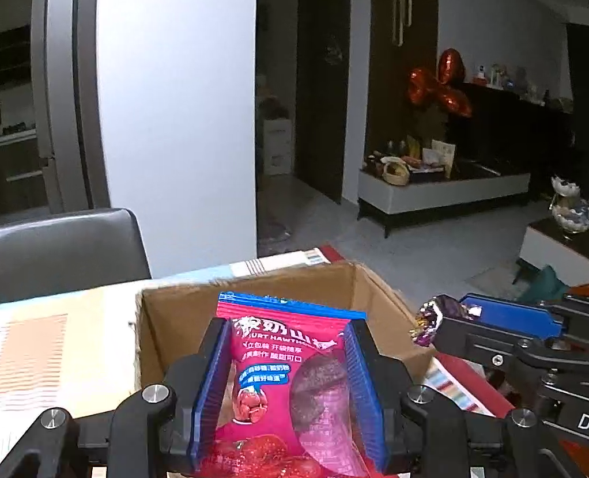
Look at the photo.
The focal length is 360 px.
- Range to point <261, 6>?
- Estimated at 3144 mm.
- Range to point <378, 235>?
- Estimated at 2502 mm.
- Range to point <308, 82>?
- Estimated at 3157 mm.
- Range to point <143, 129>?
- Estimated at 1174 mm.
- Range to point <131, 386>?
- Estimated at 383 mm.
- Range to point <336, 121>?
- Estimated at 2830 mm.
